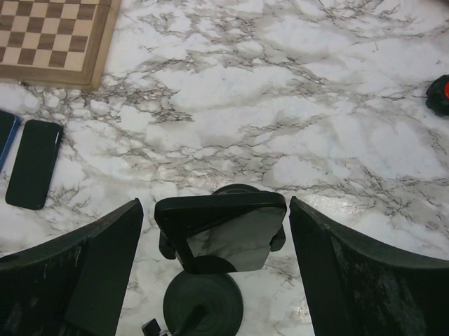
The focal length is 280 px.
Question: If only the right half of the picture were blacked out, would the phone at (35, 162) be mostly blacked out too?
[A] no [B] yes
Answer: A

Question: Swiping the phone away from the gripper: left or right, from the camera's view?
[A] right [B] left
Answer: B

